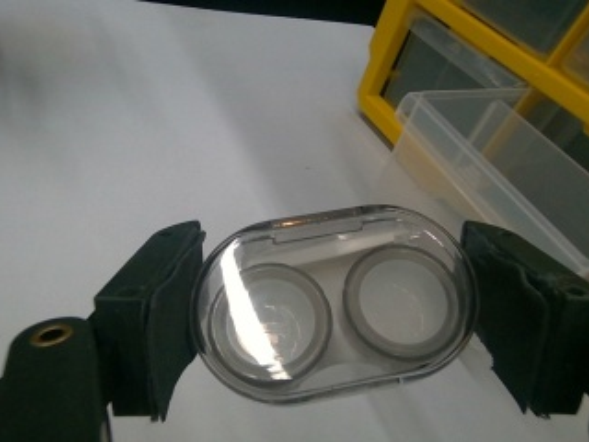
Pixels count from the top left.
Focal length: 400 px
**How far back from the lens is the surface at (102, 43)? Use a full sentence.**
Measured from the camera, the surface at (102, 43) is 35.4 centimeters away.

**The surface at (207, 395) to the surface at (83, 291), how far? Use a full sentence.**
The surface at (207, 395) and the surface at (83, 291) are 7.9 centimeters apart.

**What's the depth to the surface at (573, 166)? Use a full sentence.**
From the lens, the surface at (573, 166) is about 20.7 centimeters away.

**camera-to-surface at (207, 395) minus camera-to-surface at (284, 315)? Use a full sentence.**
Depth-wise, the surface at (207, 395) exceeds the surface at (284, 315) by 10.8 centimeters.

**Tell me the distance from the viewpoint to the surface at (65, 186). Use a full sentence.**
The estimated depth of the surface at (65, 186) from the camera is 23.7 centimeters.

